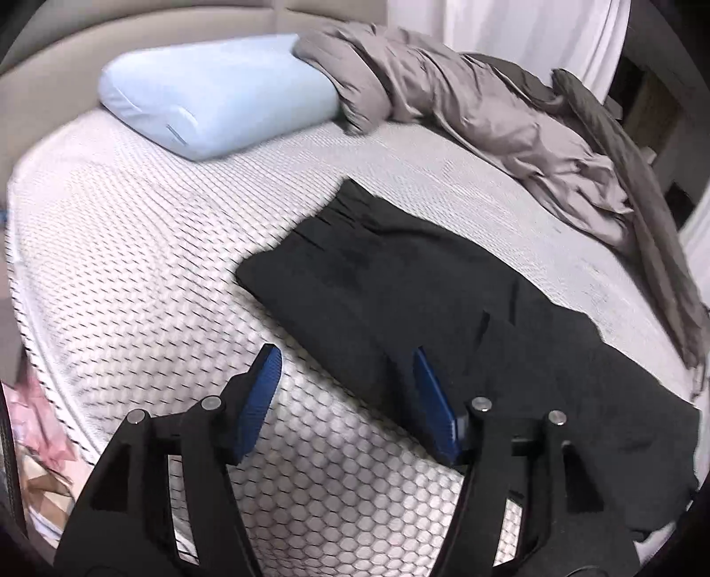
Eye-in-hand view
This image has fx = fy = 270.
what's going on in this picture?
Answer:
a gripper with two fingers is over a bed that has a dark garment laid out on it, with a light blue pillow and a bunched-up grey blanket further back.
camera to the pillow seen at <218, 111> distance pls
Answer:
I'd say 31.2 cm.
how far away is point <584, 302> from the camera in this shot
Answer:
I'd estimate 33.5 cm.
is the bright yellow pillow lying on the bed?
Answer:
there's a pillow on the bed, but it's light blue, not yellow.
Check: point <575, 190> nearer than 100 cm to camera? Yes or no?
Answer:
yes
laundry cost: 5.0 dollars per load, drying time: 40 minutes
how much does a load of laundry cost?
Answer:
a load of laundry costs 5.0 dollars.
